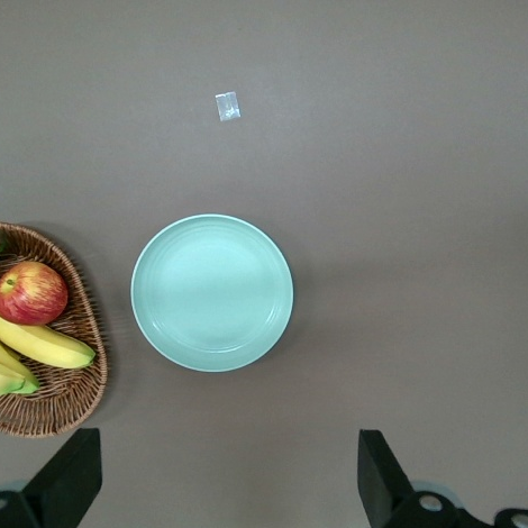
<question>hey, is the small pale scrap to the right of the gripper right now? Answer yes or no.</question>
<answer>no</answer>
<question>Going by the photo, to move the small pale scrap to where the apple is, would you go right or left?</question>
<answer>left</answer>
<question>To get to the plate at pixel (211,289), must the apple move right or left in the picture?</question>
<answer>right</answer>
